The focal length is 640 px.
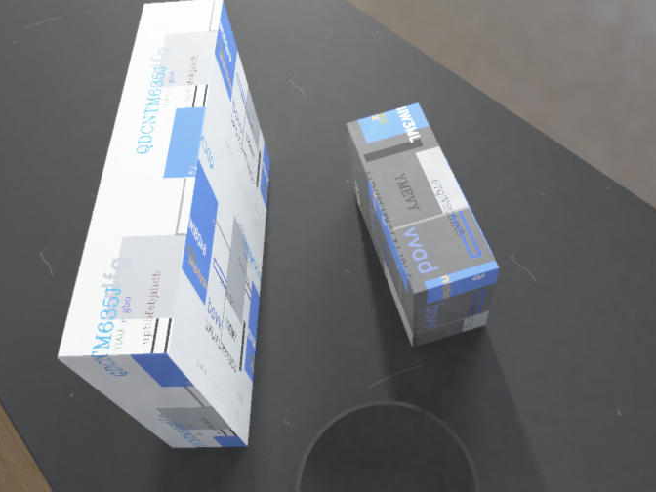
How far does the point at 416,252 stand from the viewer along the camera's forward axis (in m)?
0.46

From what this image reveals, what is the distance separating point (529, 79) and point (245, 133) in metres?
0.64

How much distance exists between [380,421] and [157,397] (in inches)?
6.68

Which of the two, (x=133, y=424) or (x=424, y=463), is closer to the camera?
(x=424, y=463)

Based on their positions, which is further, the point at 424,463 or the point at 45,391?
the point at 45,391

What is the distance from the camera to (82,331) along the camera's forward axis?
1.125ft

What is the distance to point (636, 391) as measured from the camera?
1.595ft

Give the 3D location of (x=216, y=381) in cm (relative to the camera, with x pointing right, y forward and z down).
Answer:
(-7.2, 41.7, 8.8)

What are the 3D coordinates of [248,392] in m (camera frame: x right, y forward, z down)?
(-0.063, 0.506, 0.116)

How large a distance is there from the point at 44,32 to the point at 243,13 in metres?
0.24

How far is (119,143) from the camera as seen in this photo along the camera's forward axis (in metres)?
0.41

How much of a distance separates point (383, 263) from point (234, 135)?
0.17 meters

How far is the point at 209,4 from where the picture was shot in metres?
0.47

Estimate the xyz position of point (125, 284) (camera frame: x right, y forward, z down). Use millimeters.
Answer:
(-112, 355, 21)

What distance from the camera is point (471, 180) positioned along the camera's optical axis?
60.3 centimetres

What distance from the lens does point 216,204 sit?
17.10 inches

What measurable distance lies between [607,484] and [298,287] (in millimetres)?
285

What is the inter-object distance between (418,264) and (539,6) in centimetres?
62.0

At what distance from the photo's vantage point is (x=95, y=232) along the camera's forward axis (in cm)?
37.5

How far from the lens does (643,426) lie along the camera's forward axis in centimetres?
47.3
